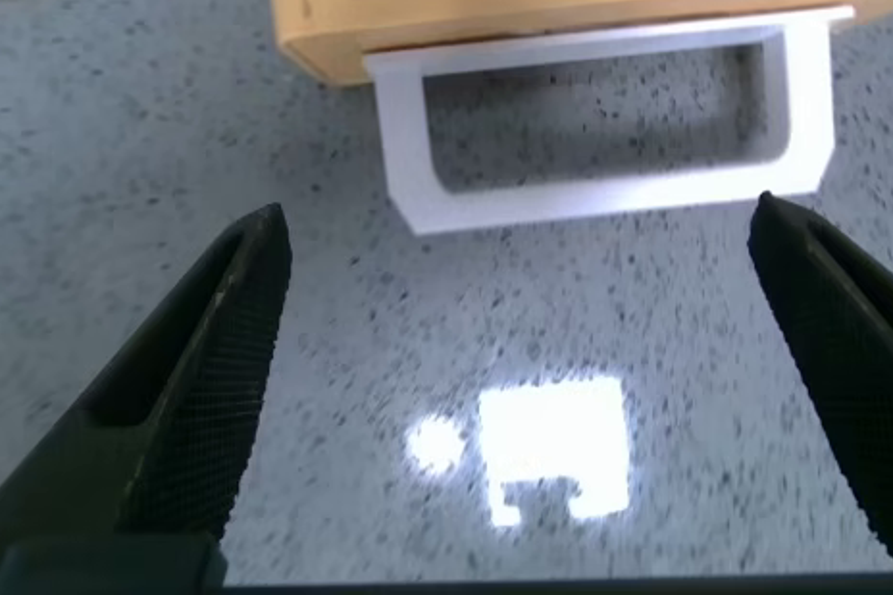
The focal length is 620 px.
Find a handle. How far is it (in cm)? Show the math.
Location: (788, 33)
Edge pixels: (384, 145), (832, 98)
Apparent size = √((832 - 384)² + (145 - 98)²) = 450 px
Real size ≈ 14.4 cm
Distance = focal length × real size / apparent size = 620 × 14.4 / 450 = 19.8 cm
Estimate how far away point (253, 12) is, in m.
0.233
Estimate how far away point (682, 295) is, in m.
0.247
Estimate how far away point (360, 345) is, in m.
0.244
